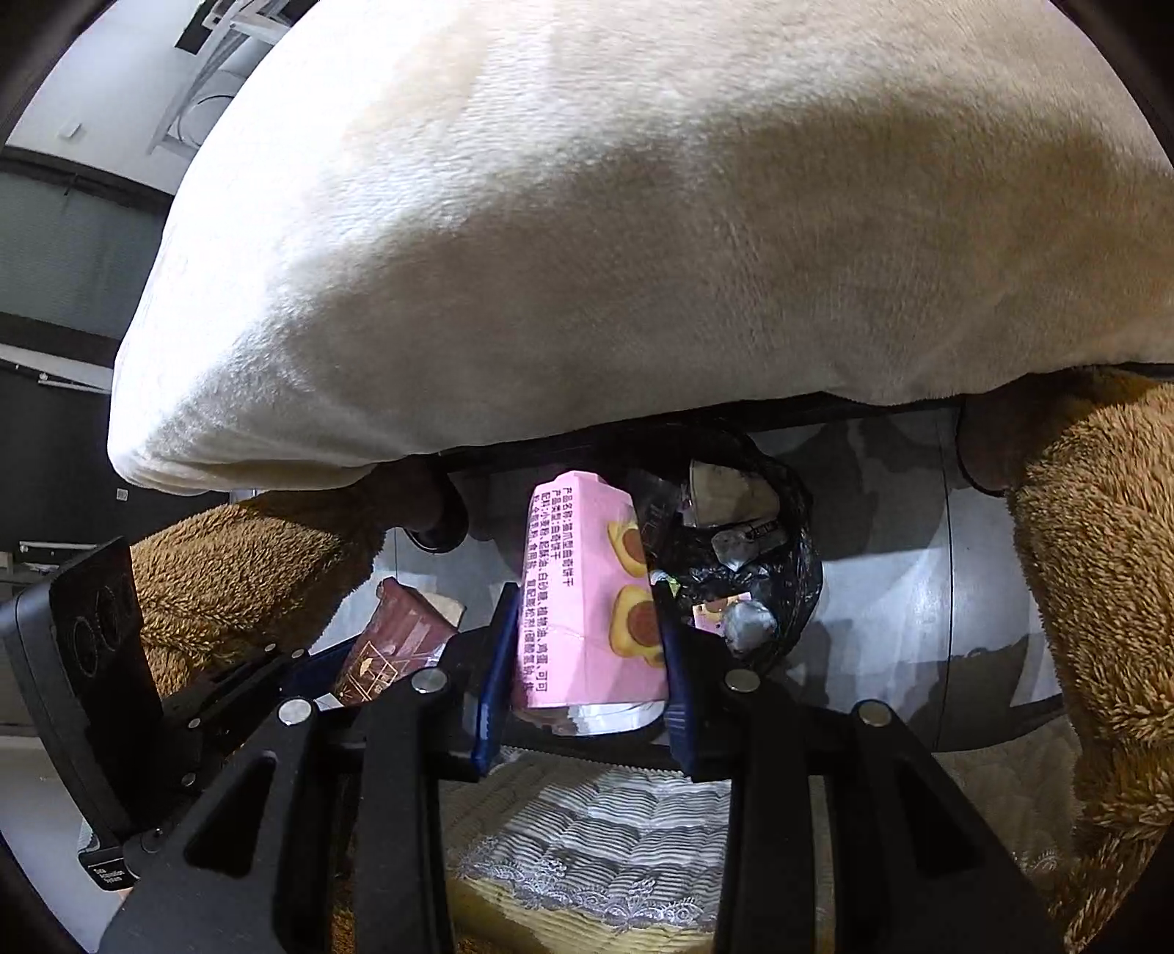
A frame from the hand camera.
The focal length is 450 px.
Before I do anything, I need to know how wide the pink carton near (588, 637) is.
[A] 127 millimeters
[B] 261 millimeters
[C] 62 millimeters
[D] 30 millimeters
D
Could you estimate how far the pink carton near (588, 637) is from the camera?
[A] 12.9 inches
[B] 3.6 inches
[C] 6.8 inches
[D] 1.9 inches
B
